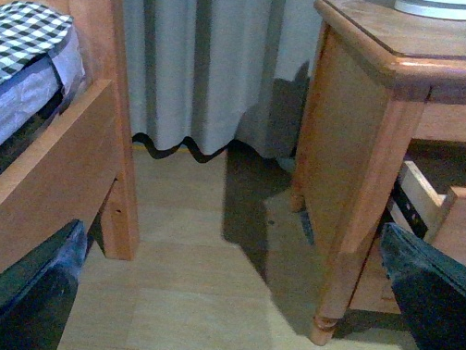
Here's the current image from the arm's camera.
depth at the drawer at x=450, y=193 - 14 in
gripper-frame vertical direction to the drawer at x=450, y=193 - Down
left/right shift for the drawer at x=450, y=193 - Right: 9 in
